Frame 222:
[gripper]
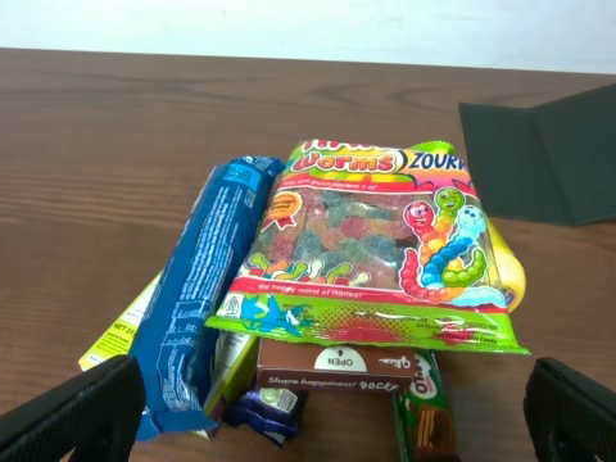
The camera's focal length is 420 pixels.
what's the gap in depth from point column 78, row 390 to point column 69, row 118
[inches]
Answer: 15.4 inches.
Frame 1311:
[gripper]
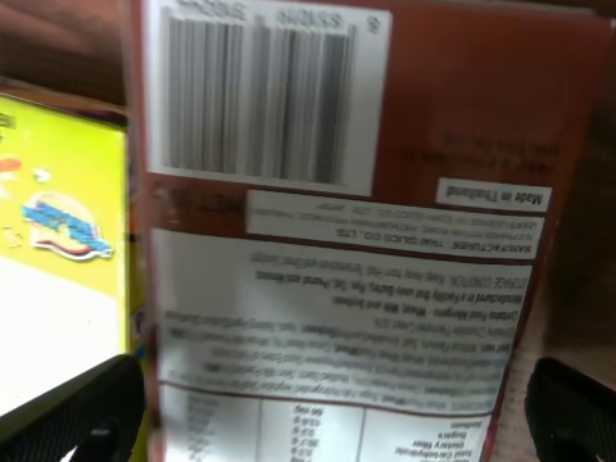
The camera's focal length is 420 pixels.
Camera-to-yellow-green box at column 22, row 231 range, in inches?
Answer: 4.8 inches.
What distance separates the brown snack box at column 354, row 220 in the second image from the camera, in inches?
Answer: 2.6 inches.
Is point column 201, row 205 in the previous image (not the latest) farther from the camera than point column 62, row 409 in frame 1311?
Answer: Yes.
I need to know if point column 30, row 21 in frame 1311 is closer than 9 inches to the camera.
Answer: Yes.
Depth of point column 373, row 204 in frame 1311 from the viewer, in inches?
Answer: 2.6 inches.
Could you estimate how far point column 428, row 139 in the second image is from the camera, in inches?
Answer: 2.4 inches.
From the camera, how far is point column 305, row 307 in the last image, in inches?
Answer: 2.9 inches.
